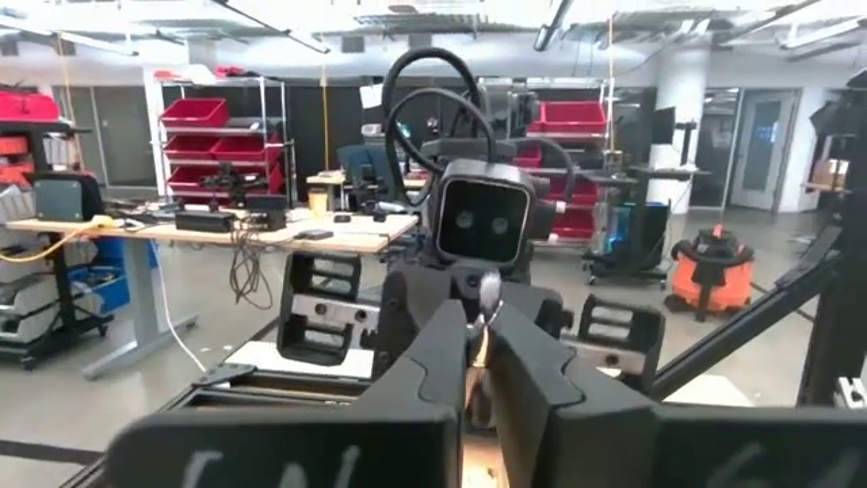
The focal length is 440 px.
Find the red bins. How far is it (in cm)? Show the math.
Location: (194, 114)
Opposite edges: (161, 115), (227, 111)
Apparent size = √((227 - 161)² + (115 - 111)²) = 66 px
Real size ≈ 65.1 cm
Depth = focal length · real size / apparent size = 440 · 65.1 / 66 = 434.0 cm
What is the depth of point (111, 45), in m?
4.457
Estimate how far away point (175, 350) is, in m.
2.458
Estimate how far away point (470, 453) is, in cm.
48.0
